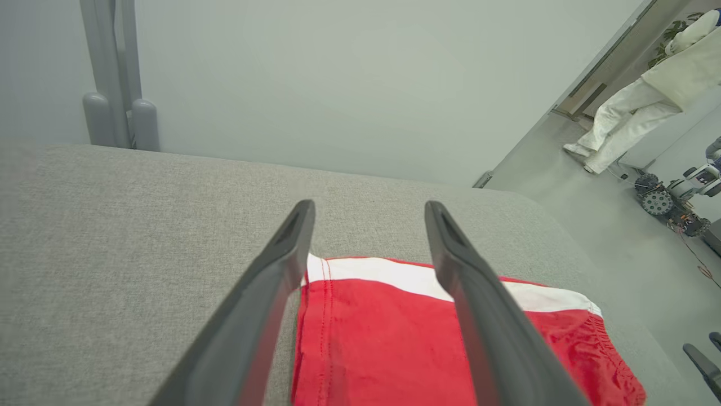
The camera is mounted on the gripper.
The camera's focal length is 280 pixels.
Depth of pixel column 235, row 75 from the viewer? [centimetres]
48.2 cm

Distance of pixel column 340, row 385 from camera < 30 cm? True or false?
true

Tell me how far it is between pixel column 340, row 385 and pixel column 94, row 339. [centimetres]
14.2 cm

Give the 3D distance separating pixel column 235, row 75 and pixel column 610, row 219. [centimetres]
236.4 cm

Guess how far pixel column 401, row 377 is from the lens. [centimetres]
17.0 cm

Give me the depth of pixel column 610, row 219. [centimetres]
180.1 cm

